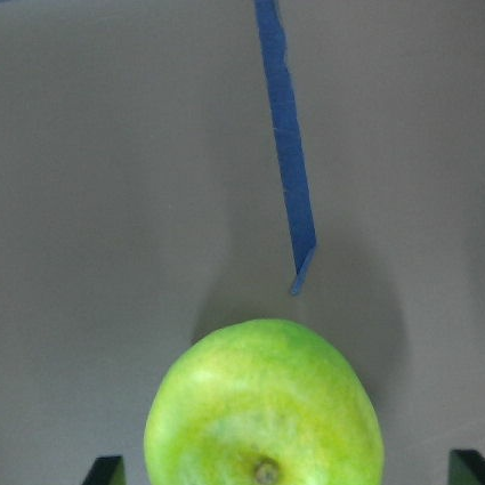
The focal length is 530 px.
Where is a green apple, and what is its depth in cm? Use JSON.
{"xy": [266, 447], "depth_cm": 16.1}
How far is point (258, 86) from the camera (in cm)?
20.5
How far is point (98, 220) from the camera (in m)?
0.219
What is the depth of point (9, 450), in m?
0.240
